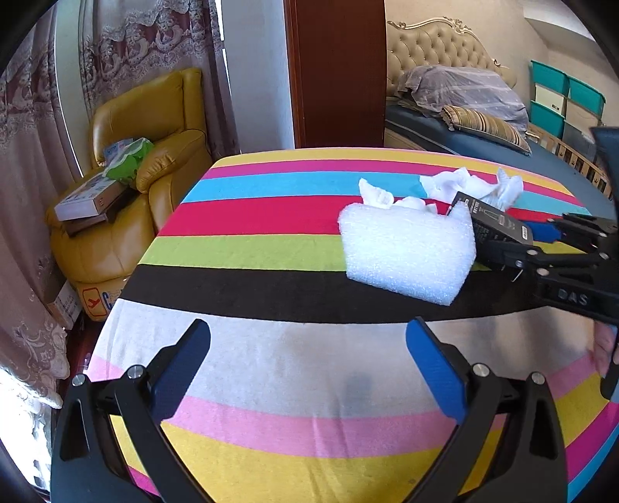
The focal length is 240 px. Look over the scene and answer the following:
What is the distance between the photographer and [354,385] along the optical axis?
0.398 feet

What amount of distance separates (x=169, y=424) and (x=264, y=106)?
1.467 metres

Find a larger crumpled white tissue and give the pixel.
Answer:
(476, 185)

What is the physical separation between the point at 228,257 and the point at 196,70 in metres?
1.559

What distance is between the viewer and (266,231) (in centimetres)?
22.7

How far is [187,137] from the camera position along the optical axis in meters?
0.933

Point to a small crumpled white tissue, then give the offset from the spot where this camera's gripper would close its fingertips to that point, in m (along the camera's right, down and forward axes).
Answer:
[377, 194], offset (0.058, -0.085, 0.063)

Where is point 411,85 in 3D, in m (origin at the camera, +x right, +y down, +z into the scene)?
(0.687, -1.128, 1.201)

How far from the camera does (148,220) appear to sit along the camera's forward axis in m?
0.751

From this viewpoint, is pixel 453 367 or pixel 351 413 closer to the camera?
pixel 453 367

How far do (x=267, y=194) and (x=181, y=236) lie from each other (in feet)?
0.373

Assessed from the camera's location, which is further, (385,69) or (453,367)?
(385,69)

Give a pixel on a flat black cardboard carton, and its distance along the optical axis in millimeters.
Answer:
[489, 216], 151 millimeters

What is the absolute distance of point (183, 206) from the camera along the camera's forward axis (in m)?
0.284

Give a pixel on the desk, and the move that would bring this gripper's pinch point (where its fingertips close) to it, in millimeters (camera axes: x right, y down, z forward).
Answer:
(240, 216), offset (-75, -75, 120)

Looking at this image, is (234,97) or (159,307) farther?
(234,97)

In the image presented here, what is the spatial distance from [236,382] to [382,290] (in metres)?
0.118

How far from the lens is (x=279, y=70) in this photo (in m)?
1.039

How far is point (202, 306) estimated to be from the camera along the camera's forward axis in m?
0.170

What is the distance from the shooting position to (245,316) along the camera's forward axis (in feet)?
0.530

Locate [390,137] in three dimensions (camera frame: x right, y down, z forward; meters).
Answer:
(0.596, -0.843, 1.517)
